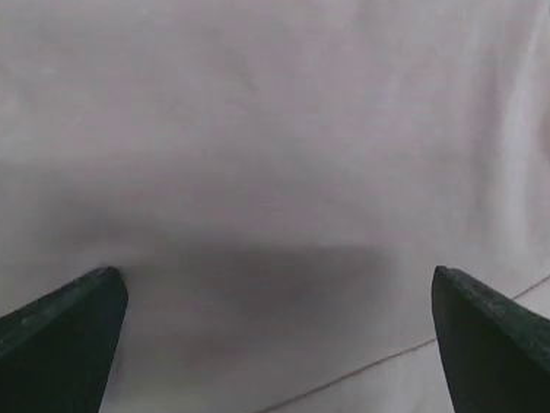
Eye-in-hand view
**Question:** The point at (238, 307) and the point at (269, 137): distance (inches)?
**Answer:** 1.9 inches

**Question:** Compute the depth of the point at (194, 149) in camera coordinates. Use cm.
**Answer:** 15.4 centimetres

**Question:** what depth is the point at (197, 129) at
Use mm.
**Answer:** 153 millimetres

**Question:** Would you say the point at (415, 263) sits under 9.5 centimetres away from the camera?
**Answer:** no

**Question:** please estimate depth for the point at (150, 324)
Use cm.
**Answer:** 15.7 centimetres

